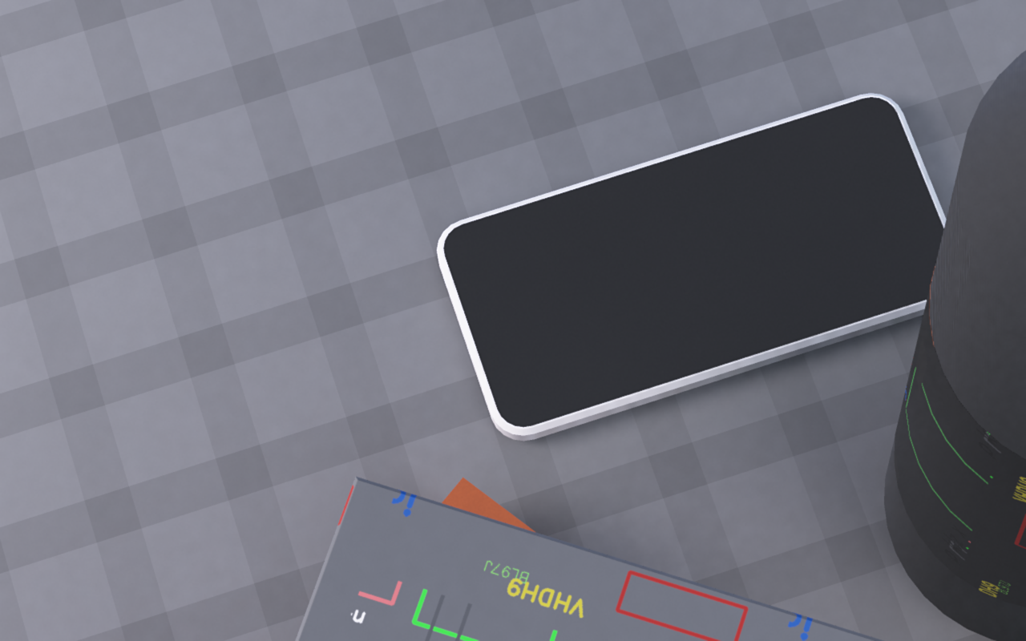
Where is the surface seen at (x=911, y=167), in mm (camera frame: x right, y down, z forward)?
(119, -46, 956)

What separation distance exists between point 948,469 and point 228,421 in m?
0.23

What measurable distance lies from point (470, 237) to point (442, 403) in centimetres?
5.1

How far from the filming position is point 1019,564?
33.14 inches

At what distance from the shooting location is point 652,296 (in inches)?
37.20

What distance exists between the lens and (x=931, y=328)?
78.1 cm

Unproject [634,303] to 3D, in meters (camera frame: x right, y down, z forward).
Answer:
(0.036, -0.005, 0.944)

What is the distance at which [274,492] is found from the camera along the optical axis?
36.87 inches

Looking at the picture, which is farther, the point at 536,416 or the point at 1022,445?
the point at 536,416

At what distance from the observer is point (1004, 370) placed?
0.73m

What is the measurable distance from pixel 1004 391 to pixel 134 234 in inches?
12.74

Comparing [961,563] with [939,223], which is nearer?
[961,563]

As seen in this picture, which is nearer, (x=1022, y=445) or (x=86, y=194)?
(x=1022, y=445)

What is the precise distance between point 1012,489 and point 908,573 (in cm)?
13.0

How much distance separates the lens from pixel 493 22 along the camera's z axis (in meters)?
0.99

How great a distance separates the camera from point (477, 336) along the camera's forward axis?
942 millimetres

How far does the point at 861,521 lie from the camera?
0.93 m
